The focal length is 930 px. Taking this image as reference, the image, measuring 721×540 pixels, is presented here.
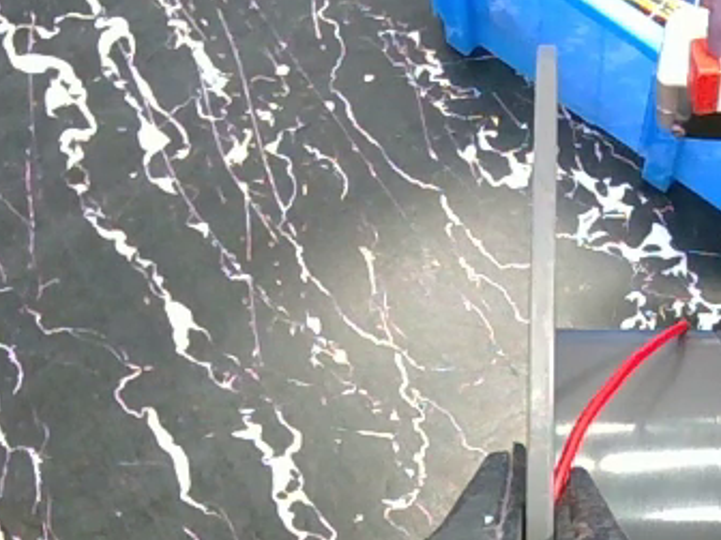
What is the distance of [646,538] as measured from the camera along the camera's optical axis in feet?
0.50

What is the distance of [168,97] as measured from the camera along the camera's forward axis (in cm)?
55.5

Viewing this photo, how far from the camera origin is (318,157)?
20.65 inches

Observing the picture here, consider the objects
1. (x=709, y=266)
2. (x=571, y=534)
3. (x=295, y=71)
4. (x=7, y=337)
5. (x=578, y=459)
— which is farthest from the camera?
(x=295, y=71)

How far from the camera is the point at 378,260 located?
0.49m

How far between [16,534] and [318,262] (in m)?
0.20

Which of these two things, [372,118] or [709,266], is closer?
[709,266]

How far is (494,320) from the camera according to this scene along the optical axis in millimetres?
471

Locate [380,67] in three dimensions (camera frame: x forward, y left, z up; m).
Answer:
(0.540, -0.014, 0.112)

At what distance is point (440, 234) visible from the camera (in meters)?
0.49

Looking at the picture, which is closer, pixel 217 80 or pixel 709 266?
pixel 709 266

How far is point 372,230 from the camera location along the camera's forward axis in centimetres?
50.2

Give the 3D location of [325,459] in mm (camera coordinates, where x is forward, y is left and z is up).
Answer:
(459, 16, -93)

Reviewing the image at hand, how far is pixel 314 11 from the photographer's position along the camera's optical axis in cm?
56.2

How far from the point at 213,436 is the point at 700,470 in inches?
13.75

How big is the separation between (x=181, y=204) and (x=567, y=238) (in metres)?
0.21

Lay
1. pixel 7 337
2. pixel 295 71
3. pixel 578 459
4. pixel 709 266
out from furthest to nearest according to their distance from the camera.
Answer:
1. pixel 295 71
2. pixel 7 337
3. pixel 709 266
4. pixel 578 459

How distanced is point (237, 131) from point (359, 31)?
0.09 metres

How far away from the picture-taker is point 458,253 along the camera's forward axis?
0.49m

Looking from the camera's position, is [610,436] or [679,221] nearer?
[610,436]

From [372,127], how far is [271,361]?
14.1 cm

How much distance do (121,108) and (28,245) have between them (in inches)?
3.56

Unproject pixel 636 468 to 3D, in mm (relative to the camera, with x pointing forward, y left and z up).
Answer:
(155, -48, -35)
